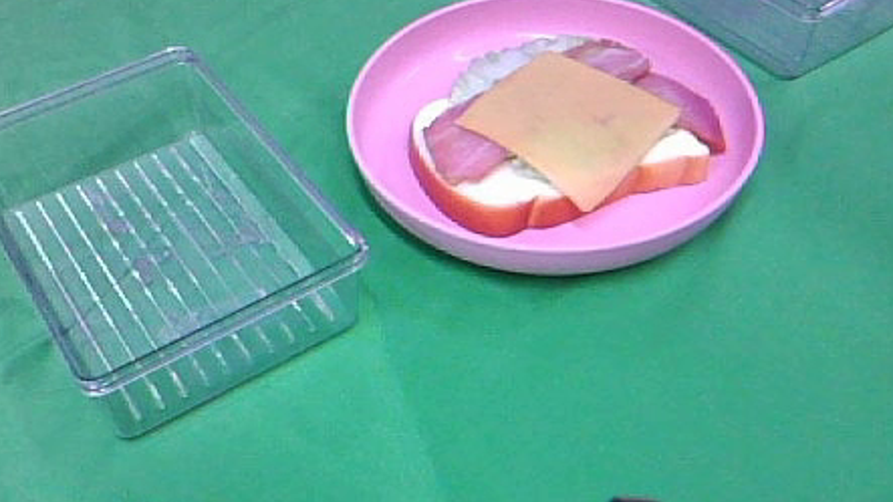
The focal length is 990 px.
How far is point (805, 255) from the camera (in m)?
0.482
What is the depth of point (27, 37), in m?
0.635
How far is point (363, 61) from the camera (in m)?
0.600
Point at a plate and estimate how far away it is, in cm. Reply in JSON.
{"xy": [416, 69], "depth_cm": 56.5}
